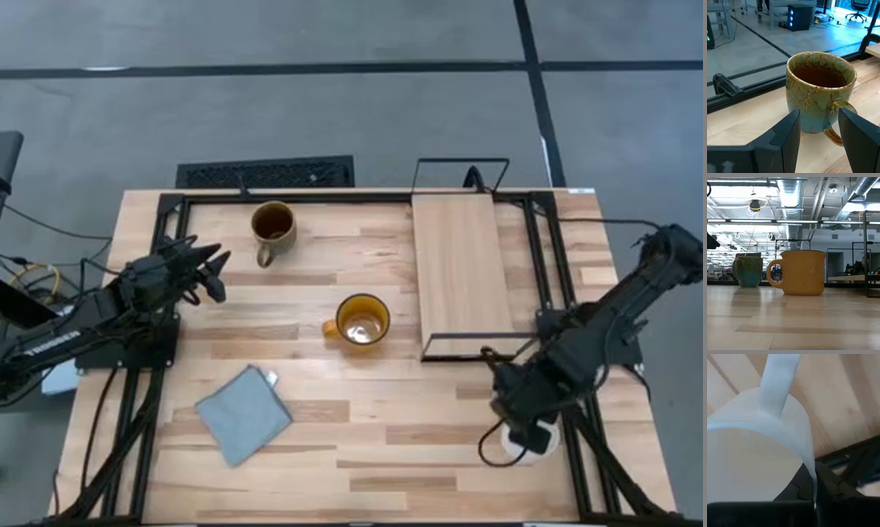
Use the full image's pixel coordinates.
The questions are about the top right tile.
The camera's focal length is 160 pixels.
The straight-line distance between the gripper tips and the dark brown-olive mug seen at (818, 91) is 75 mm.
